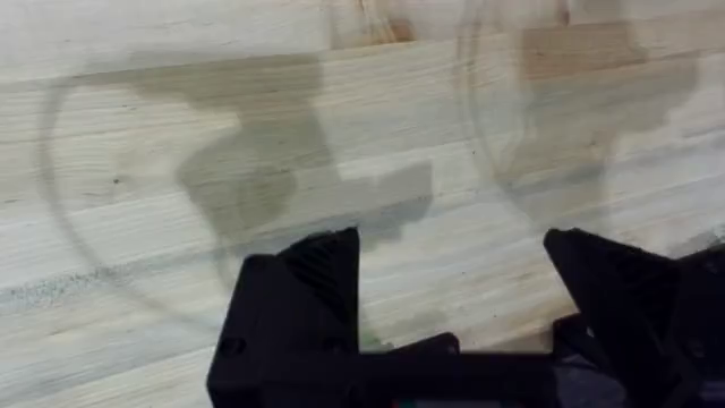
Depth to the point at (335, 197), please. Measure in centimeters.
36.2 centimeters
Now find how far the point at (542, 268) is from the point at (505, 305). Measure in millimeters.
58 millimeters
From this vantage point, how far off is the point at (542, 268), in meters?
0.455 meters
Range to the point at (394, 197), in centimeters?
38.0 centimeters
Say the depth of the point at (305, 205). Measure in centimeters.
35.5 centimeters
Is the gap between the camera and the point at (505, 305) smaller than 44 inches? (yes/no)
yes
